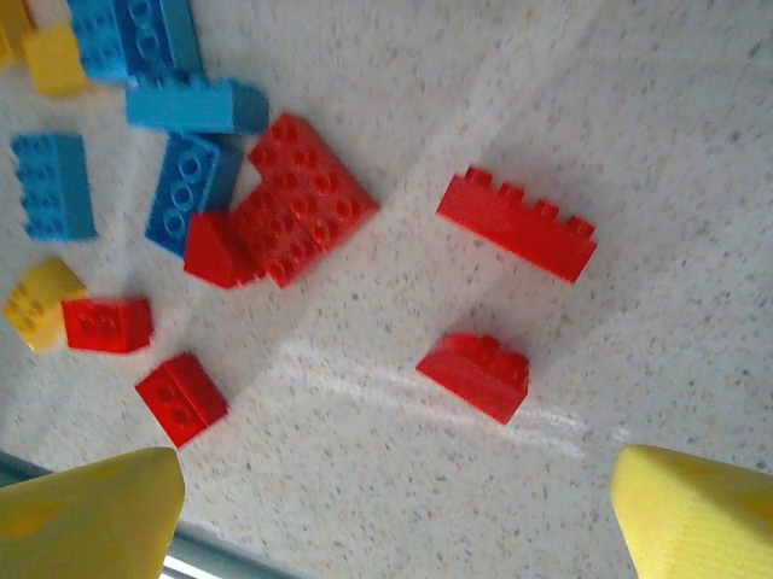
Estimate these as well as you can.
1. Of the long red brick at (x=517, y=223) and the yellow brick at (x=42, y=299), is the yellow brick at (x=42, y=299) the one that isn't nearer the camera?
yes
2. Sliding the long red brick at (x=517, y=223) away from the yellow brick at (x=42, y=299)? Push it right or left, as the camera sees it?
right
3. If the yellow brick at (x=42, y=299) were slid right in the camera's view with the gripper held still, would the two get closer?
yes
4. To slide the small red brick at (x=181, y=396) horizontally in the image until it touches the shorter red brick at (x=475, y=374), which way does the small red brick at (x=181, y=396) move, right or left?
right
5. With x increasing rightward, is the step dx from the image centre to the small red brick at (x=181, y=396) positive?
no
